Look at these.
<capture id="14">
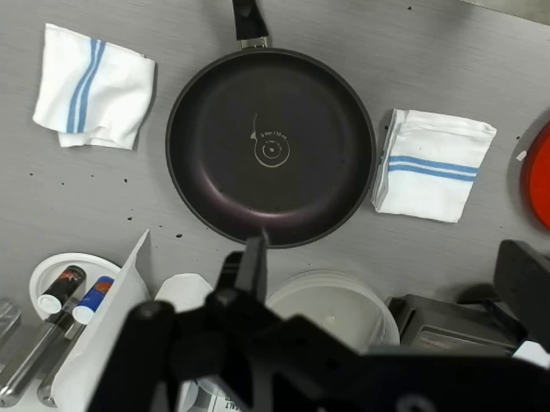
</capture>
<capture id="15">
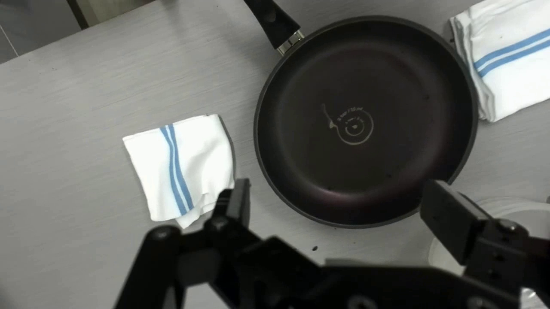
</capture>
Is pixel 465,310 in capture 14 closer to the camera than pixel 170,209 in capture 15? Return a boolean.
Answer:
False
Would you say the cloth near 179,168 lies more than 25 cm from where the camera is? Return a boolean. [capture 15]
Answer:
True
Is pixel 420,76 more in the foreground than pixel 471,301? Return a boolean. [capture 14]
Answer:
True
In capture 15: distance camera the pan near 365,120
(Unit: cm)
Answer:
47.5
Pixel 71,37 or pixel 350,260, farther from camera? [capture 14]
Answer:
pixel 350,260
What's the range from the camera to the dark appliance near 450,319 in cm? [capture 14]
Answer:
67.3
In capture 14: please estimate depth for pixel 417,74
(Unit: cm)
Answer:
58.9
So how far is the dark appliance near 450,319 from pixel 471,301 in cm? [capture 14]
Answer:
7.6
